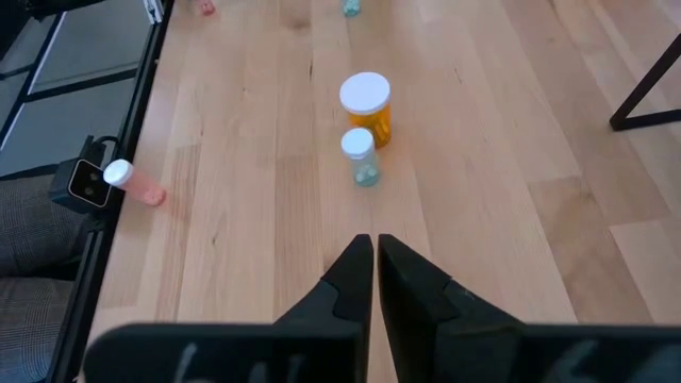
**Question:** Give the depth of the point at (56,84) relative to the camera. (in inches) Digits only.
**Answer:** 90.9

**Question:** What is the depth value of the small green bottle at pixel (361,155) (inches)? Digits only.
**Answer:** 11.2

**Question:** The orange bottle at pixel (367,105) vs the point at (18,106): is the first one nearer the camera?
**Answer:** yes

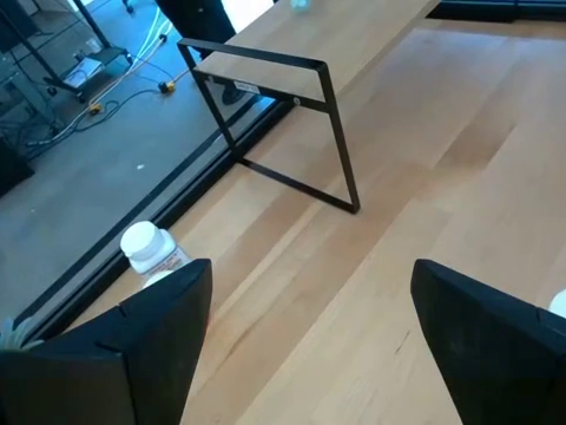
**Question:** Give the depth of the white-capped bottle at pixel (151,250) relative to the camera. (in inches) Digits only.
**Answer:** 15.0

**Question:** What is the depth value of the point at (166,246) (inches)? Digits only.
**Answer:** 15.4

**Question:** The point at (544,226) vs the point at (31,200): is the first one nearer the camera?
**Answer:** yes

